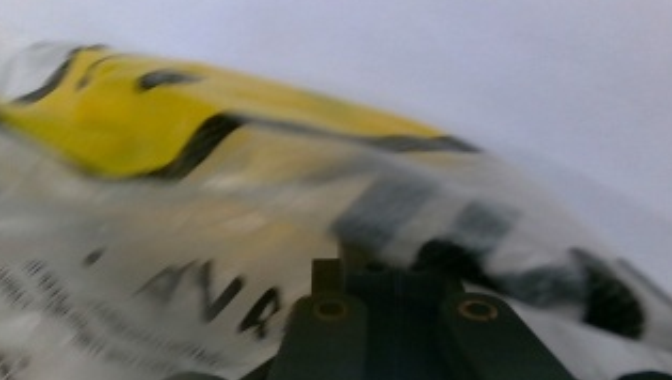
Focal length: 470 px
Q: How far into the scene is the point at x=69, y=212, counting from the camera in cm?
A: About 16.8 cm.
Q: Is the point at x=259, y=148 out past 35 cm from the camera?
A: No.
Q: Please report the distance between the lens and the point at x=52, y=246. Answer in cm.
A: About 16.4 cm.
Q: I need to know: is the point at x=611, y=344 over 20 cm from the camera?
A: No.
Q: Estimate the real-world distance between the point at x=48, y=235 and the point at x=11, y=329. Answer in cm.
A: About 3.4 cm.
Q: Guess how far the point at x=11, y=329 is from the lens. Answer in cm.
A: About 15.4 cm.
